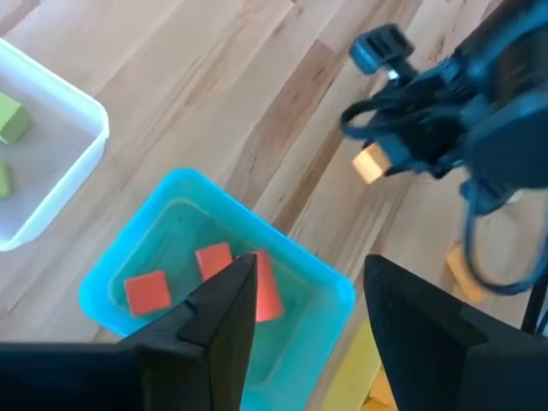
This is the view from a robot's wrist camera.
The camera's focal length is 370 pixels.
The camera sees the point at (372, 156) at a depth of 36.1 cm.
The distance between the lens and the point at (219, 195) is 29.9 cm.
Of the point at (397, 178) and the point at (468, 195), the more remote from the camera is the point at (397, 178).
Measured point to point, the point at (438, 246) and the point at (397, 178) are 9.4 cm apart.
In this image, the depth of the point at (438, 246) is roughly 43.2 cm.
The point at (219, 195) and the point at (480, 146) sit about 18.8 cm from each other.
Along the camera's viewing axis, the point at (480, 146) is 19.8 cm out.
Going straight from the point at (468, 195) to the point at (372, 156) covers 9.6 cm.
